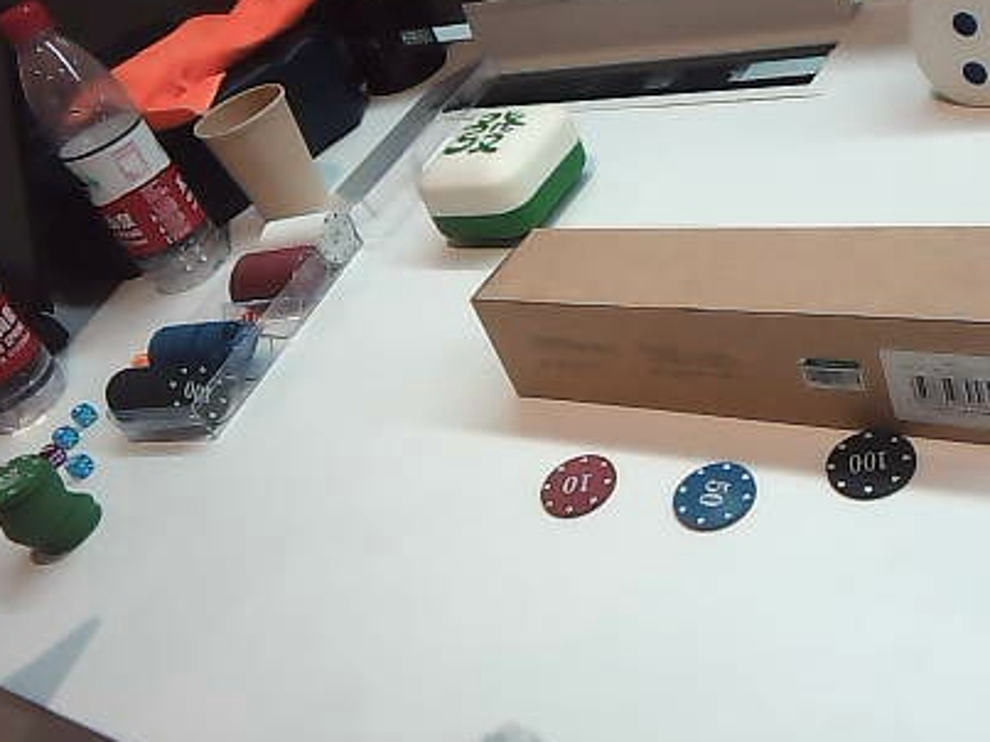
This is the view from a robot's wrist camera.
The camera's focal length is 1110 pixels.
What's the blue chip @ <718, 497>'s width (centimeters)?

roughly 4 cm

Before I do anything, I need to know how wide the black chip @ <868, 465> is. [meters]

roughly 0.04 m

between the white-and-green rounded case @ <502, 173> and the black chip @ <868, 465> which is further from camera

the white-and-green rounded case

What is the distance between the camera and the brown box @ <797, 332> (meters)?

roughly 0.48 m

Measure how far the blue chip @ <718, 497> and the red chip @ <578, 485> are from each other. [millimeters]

roughly 75 mm

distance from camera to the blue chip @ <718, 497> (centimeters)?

roughly 50 cm

